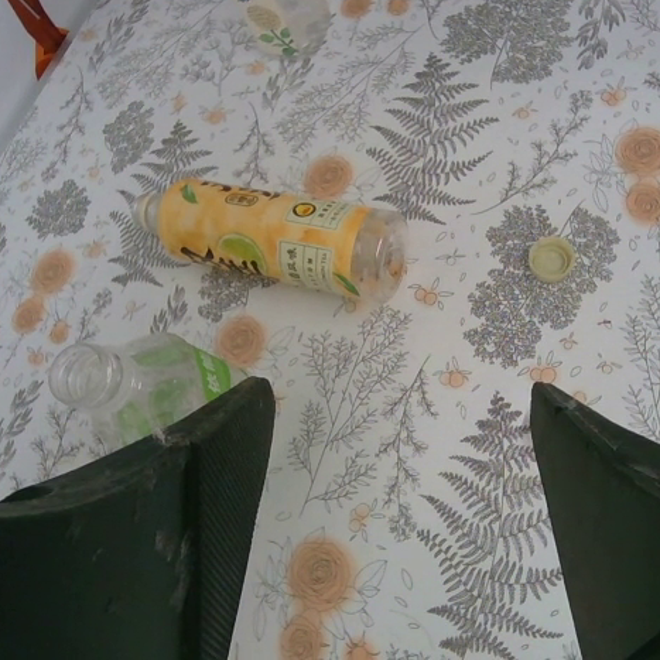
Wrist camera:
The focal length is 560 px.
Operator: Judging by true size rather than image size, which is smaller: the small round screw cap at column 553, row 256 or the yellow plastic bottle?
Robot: small round screw cap
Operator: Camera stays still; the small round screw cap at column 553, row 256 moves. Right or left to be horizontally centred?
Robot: left
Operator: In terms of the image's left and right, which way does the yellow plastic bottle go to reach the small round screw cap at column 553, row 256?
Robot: right
